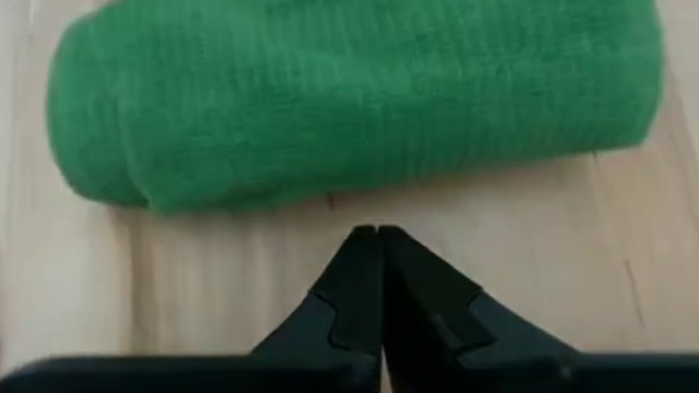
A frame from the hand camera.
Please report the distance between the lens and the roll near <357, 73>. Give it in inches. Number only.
4
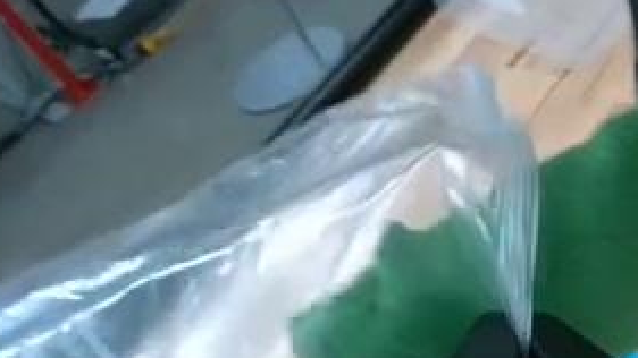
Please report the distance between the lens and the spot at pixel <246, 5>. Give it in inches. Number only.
118
